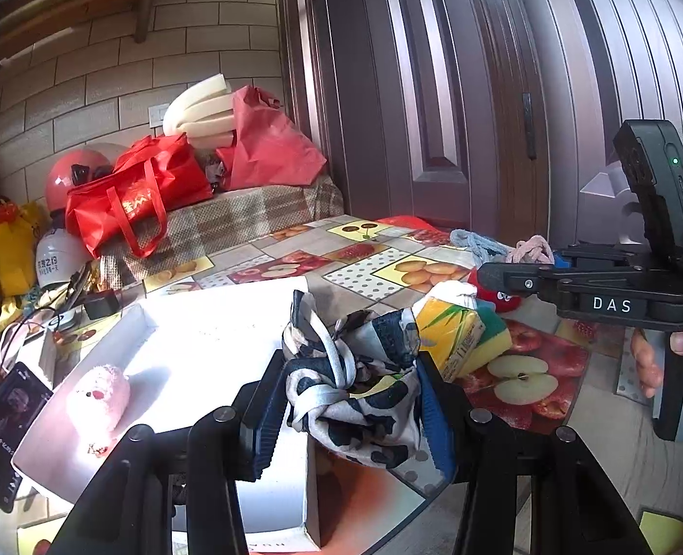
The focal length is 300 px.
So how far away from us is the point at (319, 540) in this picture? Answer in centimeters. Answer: About 10.9 cm from the camera.
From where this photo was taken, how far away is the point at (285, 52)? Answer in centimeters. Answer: It's 89.6 cm away.
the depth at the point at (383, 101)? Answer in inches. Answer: 35.1 in.
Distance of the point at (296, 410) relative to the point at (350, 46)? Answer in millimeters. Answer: The distance is about 1066 mm.
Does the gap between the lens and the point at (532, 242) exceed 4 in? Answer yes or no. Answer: yes
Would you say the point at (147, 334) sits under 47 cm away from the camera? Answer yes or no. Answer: yes
